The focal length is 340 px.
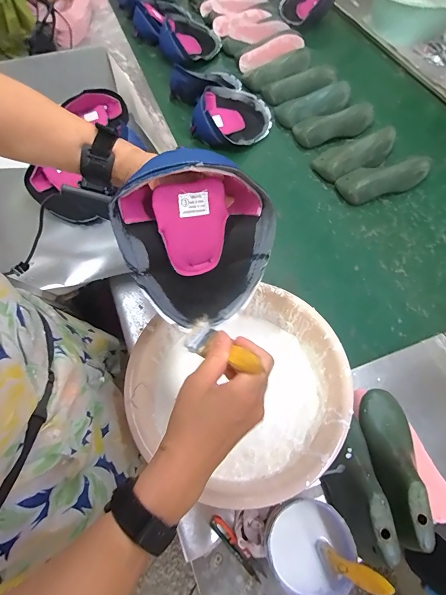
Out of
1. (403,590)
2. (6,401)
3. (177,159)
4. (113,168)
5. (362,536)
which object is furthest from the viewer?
(403,590)

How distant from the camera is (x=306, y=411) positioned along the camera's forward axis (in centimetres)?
52.6

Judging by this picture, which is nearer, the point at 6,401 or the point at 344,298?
the point at 6,401

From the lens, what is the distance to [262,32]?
116.8 centimetres

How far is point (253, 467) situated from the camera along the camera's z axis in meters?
0.486

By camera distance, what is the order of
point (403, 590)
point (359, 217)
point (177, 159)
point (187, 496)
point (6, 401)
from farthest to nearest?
1. point (403, 590)
2. point (359, 217)
3. point (177, 159)
4. point (187, 496)
5. point (6, 401)

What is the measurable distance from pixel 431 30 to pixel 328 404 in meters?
1.291

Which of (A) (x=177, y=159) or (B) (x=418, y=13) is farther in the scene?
(B) (x=418, y=13)

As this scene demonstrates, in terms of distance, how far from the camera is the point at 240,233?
42.2 centimetres

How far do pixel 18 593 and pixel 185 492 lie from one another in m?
0.171

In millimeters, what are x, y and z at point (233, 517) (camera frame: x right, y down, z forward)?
(15, 321, 496)

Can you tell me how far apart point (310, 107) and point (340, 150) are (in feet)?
0.651

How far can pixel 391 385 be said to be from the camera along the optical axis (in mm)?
591

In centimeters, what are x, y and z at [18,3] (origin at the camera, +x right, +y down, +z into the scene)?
(-52.0, -74.6, 86.4)

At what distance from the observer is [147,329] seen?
0.513 metres

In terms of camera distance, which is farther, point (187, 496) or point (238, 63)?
point (238, 63)

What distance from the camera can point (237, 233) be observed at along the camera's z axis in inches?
16.67

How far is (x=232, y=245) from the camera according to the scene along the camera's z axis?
42.8cm

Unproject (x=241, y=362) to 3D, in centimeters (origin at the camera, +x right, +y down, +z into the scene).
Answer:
(1.7, 5.9, 30.9)

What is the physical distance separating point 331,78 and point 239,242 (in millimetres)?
876

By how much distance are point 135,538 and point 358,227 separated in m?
0.756

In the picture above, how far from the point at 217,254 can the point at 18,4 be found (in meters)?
0.968

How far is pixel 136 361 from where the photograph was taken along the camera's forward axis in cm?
49.4
